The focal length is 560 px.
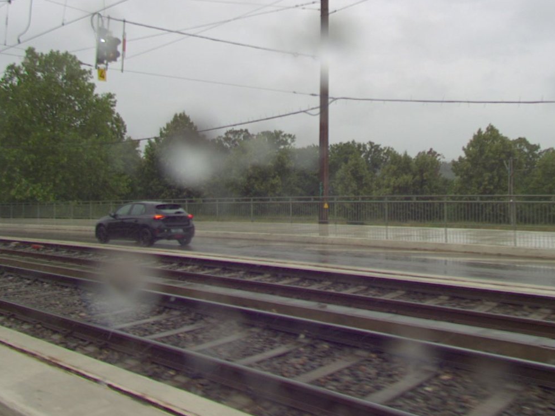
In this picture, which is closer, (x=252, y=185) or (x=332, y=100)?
(x=332, y=100)

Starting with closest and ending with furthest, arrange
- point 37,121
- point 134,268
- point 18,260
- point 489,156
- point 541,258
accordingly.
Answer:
point 134,268, point 18,260, point 541,258, point 37,121, point 489,156

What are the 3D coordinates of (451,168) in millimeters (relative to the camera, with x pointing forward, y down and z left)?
(65221, -4531, -20420)

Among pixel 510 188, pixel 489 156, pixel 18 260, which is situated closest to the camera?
pixel 18 260

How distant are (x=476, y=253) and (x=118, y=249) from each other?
9918 mm

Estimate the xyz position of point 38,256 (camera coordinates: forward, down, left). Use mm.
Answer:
(13132, 1099, 5548)

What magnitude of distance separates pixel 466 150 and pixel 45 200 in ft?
152

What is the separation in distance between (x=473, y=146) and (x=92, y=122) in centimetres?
4219

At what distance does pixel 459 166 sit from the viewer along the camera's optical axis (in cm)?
6818

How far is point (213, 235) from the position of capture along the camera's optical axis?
17.5 meters

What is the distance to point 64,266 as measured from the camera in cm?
1194

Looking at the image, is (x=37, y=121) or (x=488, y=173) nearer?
(x=37, y=121)

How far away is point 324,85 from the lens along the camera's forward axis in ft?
83.7

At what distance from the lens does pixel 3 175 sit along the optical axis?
46010 mm

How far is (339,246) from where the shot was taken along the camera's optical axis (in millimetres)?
18831

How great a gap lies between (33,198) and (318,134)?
1071 inches

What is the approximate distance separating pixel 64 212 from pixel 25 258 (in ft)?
109

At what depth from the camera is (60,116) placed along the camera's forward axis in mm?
46846

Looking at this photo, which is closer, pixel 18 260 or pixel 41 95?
pixel 18 260

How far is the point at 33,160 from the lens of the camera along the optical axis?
44493 millimetres

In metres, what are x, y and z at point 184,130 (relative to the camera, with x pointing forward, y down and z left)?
(64.70, -8.82, 10.84)

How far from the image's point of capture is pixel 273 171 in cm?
6535

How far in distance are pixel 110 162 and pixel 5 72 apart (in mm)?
11885
